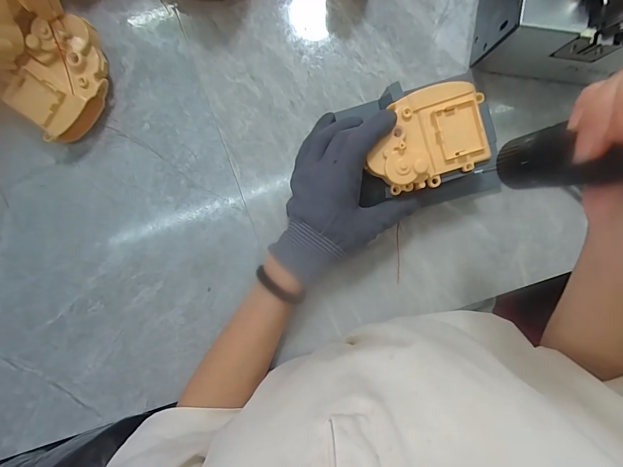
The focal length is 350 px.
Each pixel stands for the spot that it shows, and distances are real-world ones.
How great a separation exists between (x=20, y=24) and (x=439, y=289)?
442 mm

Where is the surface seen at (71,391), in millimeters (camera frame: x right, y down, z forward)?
(-245, 162, 352)

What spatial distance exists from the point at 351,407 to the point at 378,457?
3.2 centimetres

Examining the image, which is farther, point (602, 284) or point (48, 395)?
point (48, 395)

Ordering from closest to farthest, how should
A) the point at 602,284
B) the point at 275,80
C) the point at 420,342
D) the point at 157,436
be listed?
the point at 602,284 → the point at 420,342 → the point at 157,436 → the point at 275,80

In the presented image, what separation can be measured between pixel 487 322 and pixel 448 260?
0.067 m

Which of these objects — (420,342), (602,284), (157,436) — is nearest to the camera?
(602,284)

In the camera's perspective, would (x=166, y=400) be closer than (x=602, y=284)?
No

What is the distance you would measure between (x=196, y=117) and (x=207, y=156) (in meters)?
0.038

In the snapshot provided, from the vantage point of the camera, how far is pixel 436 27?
333 millimetres

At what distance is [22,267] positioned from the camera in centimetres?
34.7

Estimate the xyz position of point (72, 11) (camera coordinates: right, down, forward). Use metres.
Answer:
(-0.226, -0.210, 0.335)

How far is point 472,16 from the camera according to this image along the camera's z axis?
1.082ft

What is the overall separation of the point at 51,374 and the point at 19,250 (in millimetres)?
129

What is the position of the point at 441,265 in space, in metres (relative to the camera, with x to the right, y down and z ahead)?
(0.131, 0.032, 0.346)

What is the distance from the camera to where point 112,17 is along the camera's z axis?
0.337 m

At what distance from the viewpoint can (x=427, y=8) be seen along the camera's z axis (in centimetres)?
33.2

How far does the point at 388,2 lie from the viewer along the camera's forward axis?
33.0cm

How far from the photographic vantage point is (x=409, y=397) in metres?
0.197

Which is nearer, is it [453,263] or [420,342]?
[420,342]

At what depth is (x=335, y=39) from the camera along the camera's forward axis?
0.333 metres

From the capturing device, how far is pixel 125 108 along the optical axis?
0.341 meters

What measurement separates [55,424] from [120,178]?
26.4cm
